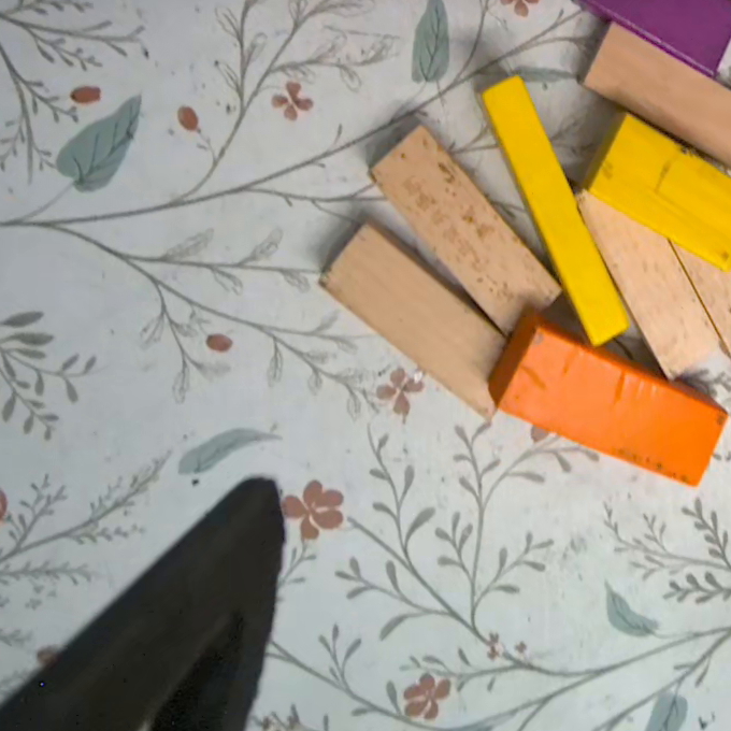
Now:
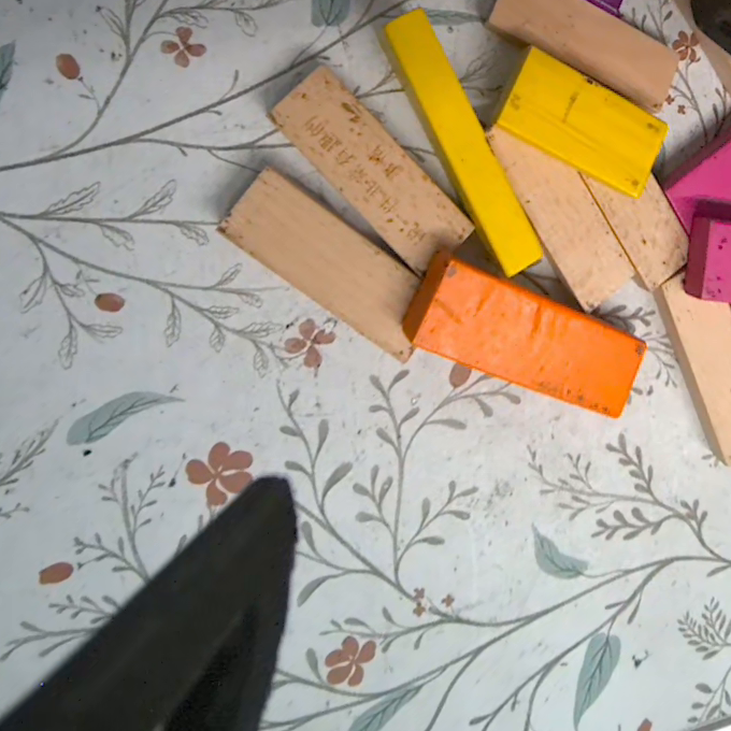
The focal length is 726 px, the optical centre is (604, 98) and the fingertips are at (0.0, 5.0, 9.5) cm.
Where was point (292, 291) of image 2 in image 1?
[384, 342]
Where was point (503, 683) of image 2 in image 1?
out of view
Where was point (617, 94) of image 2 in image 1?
[710, 161]
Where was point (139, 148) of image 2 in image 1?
[249, 198]
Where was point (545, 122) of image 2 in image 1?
[637, 191]
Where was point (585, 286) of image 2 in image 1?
[669, 353]
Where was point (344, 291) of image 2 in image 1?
[434, 348]
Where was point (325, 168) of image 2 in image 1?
[420, 225]
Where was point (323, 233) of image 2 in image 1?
[416, 290]
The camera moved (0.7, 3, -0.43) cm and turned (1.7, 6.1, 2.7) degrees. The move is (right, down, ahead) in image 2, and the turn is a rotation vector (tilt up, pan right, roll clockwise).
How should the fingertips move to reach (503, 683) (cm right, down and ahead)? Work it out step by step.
Same point in image 1: out of view, so can't triangulate
Depth ~ 26.7 cm
Right of the camera ~ -3.7 cm
Down from the camera ~ 20.2 cm
Offset = (right, down, depth) - fingertips = (-3.7, 20.2, 26.7) - (0.0, 5.0, 9.5) = (-3.7, 15.2, 17.2) cm
Is that point where the fingertips would close? no
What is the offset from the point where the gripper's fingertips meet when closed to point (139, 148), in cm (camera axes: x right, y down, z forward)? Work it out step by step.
Same point in image 1: (249, 198)
Lens distortion: small
Without the rotation = (249, 198) rotated by (-1.7, -6.1, -2.7) degrees = (152, 247)
Shift in y = 247 - 148 = 99 px
Pixels from centre = 247 - 98 = 149 px
Depth = (focal length * move down - pixels from centre * move ahead) / shift = (726 * 3 - 149 * (-0.43)) / 99 = (2178 - (-64.07)) / 99 = 2242.07 / 99 = 22.6 cm
Right of the camera = (x - centre x) * depth / focal length = (139 - 604) * 22.6 / 726 = -14.5 cm
Down from the camera = (y - centre y) * depth / focal length = (148 - 98) * 22.6 / 726 = 1.6 cm
Offset = (right, down, depth) - fingertips = (-14.5, 1.6, 22.6) - (0.0, 5.0, 9.5) = (-14.5, -3.4, 13.1) cm
Is that point where the fingertips would close? no
